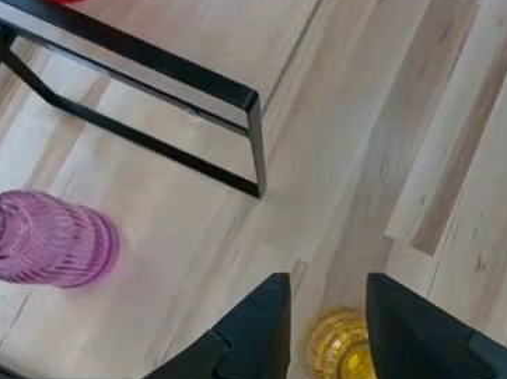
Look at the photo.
Question: Which is horizontally closer to the left edge of the image, the yellow vase near (338, 348) or the purple vase near (42, 241)?
Answer: the purple vase

Question: If the purple vase near (42, 241) and the yellow vase near (338, 348) were packed in a box in reverse order from how the photo shows them, which side would the purple vase near (42, 241) be on, left or right?
Answer: right

Question: If the picture were mirrored top-to-bottom, would the yellow vase near (338, 348) then sit nearer the top edge than the purple vase near (42, 241)?
Answer: yes

